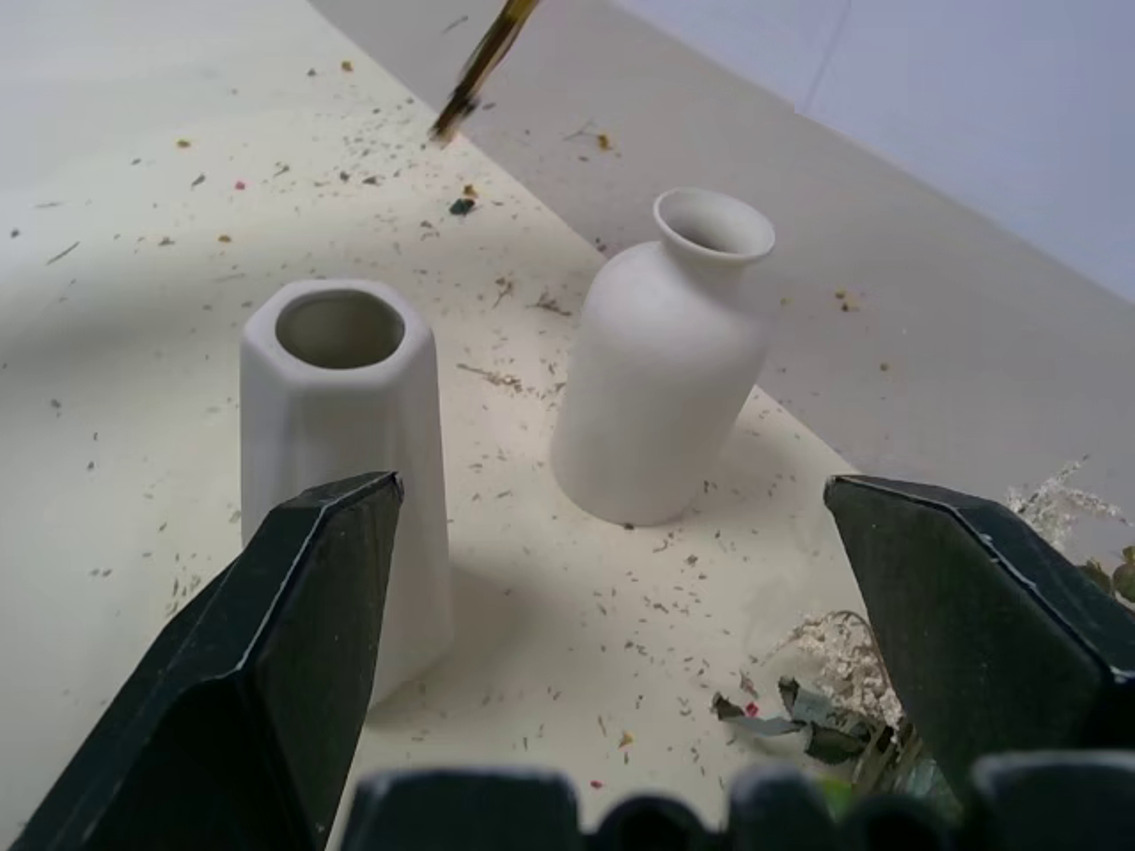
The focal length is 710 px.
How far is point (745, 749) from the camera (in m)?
0.265
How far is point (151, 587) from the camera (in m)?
0.262
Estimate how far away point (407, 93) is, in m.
0.593
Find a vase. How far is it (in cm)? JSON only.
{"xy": [667, 355], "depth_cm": 25.6}
